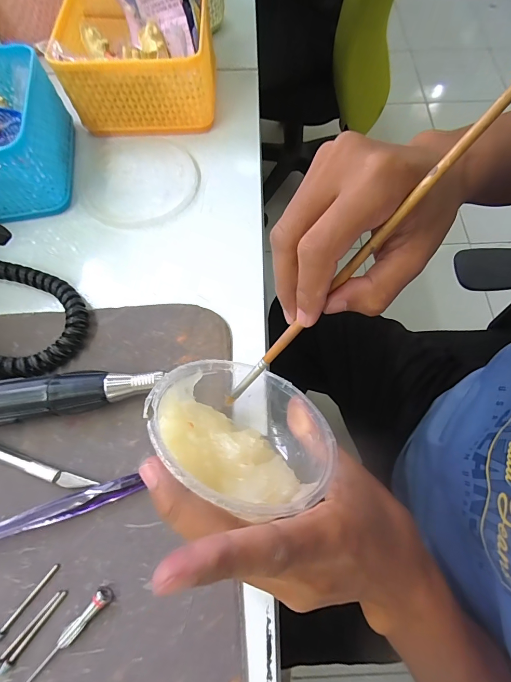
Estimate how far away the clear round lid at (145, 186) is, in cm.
30.8
